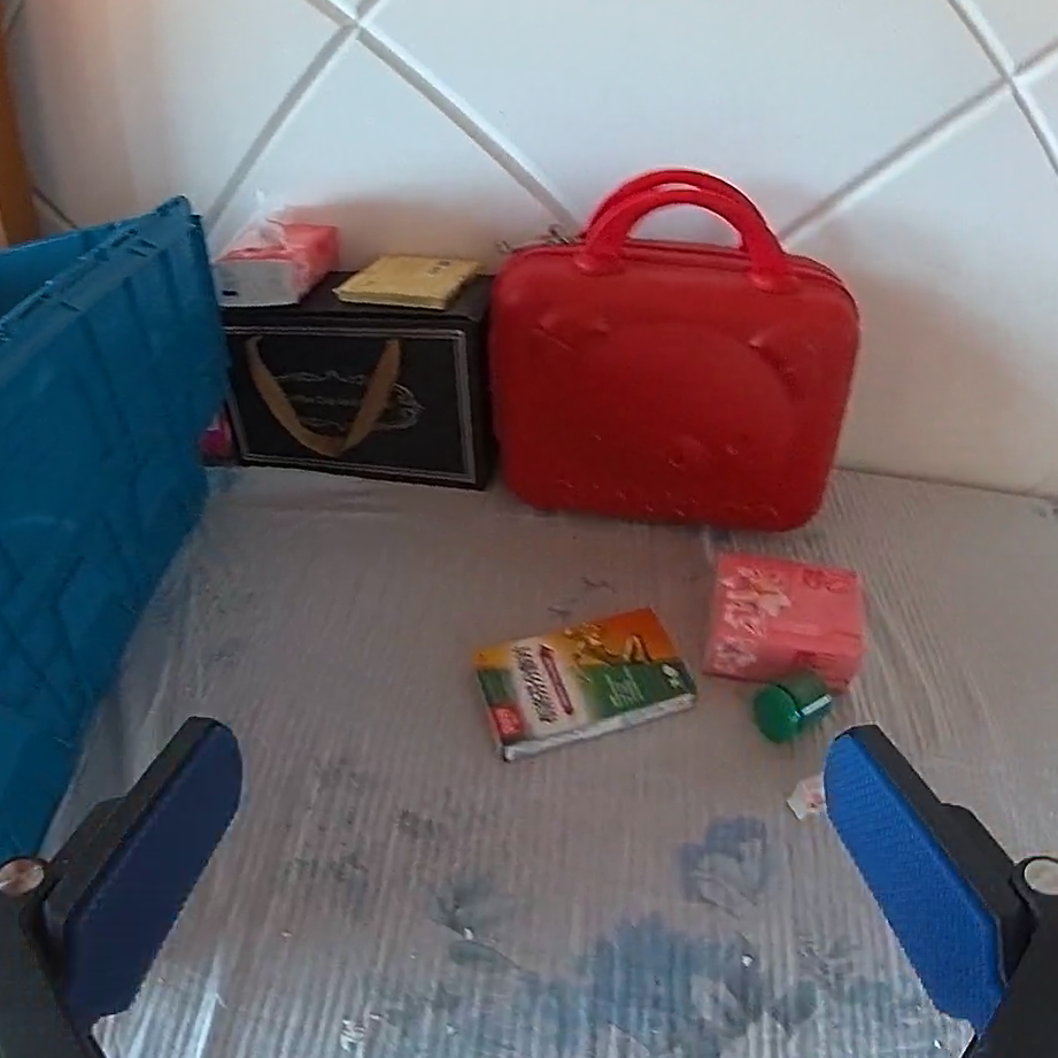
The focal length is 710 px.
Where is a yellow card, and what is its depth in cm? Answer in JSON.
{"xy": [408, 282], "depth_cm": 60.4}
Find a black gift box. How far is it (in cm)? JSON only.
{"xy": [362, 396], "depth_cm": 62.7}
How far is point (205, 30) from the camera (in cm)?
52.4
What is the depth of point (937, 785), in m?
0.418
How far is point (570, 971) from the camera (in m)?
0.346
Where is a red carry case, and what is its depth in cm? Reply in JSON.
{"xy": [678, 391], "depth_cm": 51.7}
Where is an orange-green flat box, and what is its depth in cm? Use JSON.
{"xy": [586, 684], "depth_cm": 48.3}
